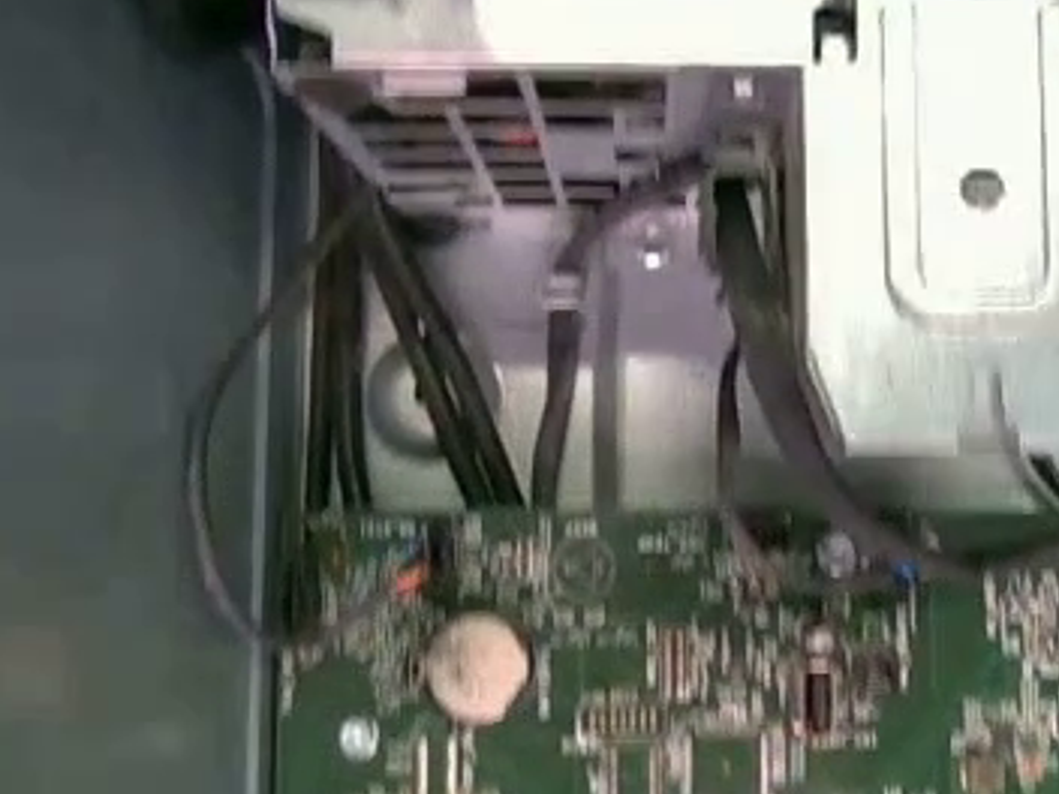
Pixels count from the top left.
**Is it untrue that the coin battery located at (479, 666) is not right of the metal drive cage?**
No

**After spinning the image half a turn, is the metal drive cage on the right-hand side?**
No

